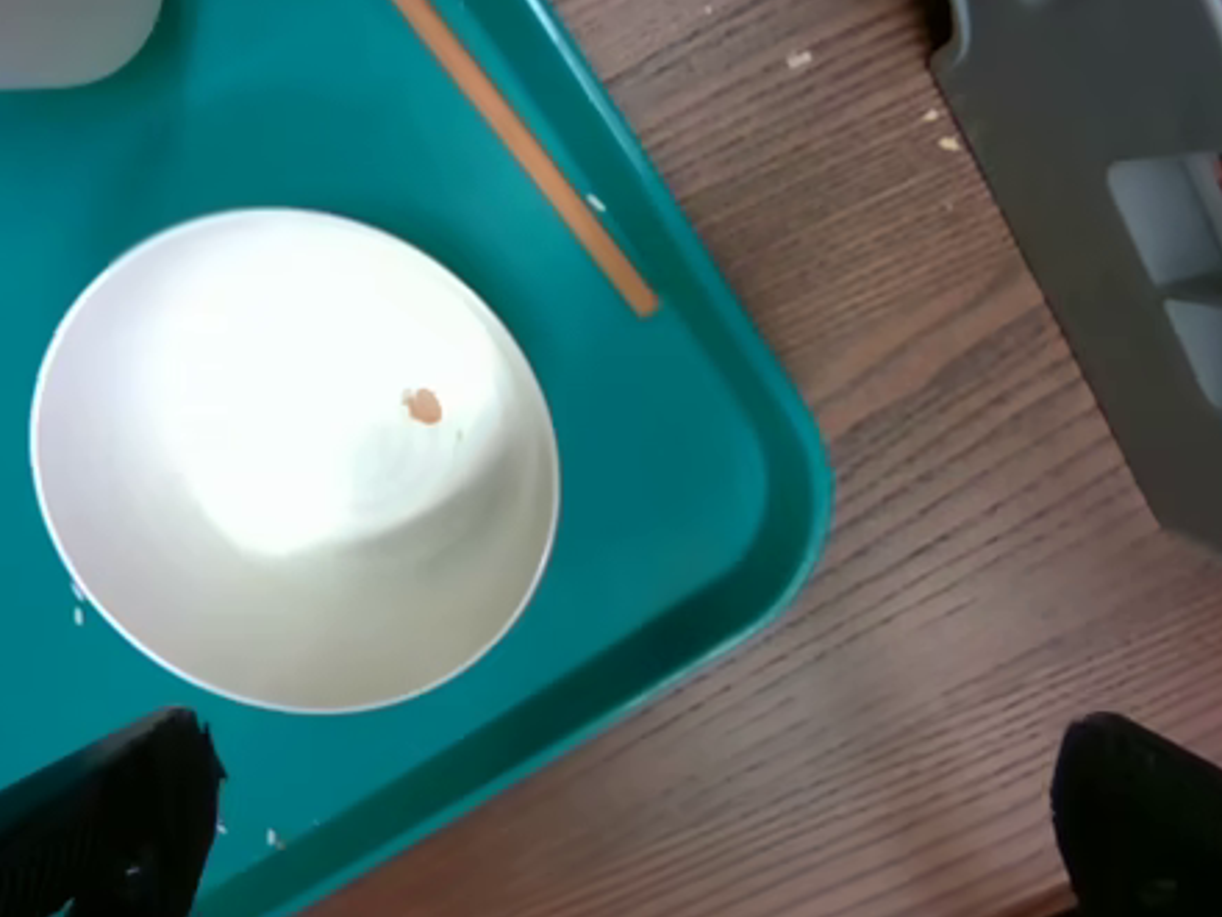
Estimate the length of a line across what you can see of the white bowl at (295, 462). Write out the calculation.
Actual size ≈ 11.8 cm
Edge pixels: (41, 376), (552, 546)
Size in pixels = sqrt((552 - 41)^2 + (546 - 376)^2) = 539 px
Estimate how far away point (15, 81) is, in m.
0.187
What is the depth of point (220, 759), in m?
0.273
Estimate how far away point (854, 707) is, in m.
0.274
